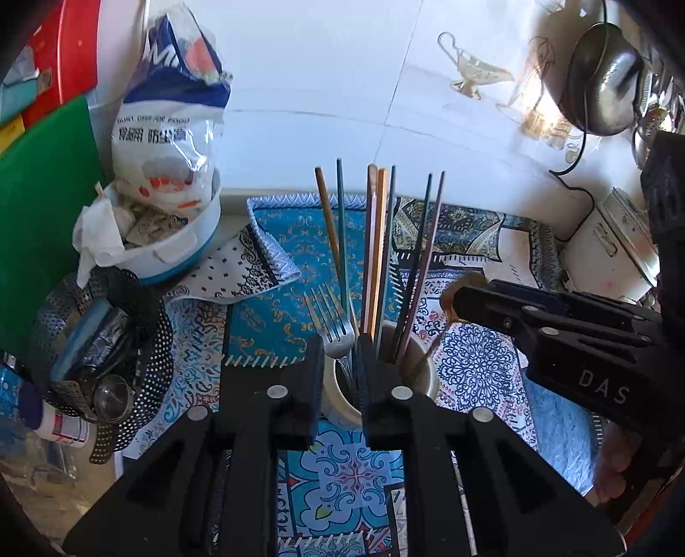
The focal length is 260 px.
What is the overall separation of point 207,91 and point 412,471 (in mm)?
275

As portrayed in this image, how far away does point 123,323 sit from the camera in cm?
19.1

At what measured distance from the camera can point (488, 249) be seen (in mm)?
469

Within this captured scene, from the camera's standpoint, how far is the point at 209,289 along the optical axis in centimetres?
27.5

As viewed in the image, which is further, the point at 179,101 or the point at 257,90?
the point at 257,90

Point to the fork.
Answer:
[332,317]

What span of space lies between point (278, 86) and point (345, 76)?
3.26 inches

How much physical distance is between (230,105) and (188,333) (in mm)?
286

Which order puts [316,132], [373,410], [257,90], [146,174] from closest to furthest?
[373,410]
[146,174]
[257,90]
[316,132]

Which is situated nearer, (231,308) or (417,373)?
(417,373)

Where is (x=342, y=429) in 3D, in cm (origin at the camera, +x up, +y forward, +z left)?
(-15.6, 23.5, 0.1)

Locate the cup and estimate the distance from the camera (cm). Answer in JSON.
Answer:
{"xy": [424, 381], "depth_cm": 19.3}

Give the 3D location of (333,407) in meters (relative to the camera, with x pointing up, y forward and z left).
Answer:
(-0.095, 0.174, 0.007)

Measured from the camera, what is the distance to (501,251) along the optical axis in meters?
0.473

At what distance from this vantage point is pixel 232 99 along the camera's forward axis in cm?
25.6

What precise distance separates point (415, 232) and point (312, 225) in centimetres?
17.8

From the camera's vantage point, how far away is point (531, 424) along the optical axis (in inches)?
10.19

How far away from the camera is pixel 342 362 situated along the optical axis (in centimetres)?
19.2

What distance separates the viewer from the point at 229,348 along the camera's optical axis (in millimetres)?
265
